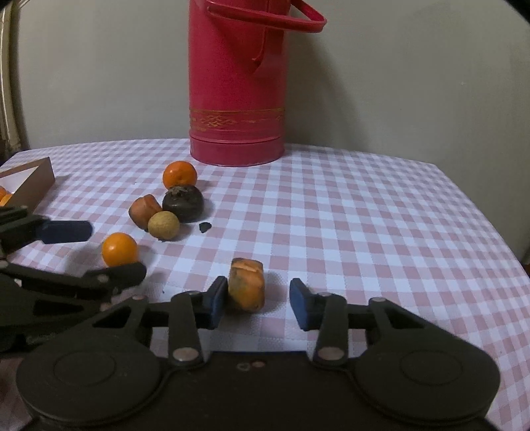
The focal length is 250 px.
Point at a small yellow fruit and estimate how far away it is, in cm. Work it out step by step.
Location: (164, 225)
Endpoints: (158, 238), (169, 211)
Span in the image = √((169 - 158)² + (238 - 211)²) = 29 px
Physical span ≈ 2.5 cm
Distance from the camera = focal length · physical span / span in the image = 250 · 2.5 / 29 = 21.6 cm
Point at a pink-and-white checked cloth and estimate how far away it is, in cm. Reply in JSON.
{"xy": [363, 226], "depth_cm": 23.7}
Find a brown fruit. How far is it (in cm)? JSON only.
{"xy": [144, 207], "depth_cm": 20.5}
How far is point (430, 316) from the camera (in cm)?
14.6
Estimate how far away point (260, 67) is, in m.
0.250
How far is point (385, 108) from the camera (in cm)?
38.5
